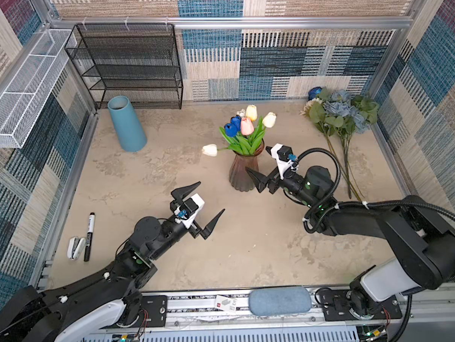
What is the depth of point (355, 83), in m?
1.24
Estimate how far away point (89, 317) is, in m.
0.54
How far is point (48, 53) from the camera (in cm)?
91.5
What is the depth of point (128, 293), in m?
0.61
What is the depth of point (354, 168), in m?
1.03
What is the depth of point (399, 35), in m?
1.03
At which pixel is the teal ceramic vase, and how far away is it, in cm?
(132, 137), 105.0 cm
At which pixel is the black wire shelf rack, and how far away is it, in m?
(139, 64), 1.121 m
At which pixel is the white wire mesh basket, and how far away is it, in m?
(10, 122), 0.716 m
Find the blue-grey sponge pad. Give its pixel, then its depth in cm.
(267, 300), 73.5 cm
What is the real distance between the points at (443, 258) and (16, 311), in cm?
66.6
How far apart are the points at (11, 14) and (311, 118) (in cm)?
104.7
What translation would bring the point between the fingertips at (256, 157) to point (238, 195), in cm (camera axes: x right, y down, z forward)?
-4.7, 13.6, 11.1
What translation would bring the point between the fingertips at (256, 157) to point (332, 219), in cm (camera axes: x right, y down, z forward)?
15.2, 12.4, -18.9
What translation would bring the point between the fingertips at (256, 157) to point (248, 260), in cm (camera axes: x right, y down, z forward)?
-2.4, 30.1, -0.7
